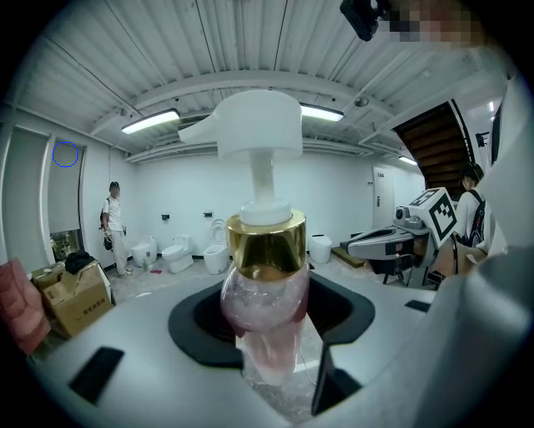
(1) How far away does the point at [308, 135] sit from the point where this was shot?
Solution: 245 cm
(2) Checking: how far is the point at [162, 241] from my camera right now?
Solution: 257 cm
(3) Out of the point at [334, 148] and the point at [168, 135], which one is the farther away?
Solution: The point at [334, 148]
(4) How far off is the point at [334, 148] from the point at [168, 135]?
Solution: 384 cm
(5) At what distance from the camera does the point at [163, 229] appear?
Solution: 256 cm
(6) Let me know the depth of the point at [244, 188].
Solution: 272 cm
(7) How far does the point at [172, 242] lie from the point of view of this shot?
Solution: 233 cm
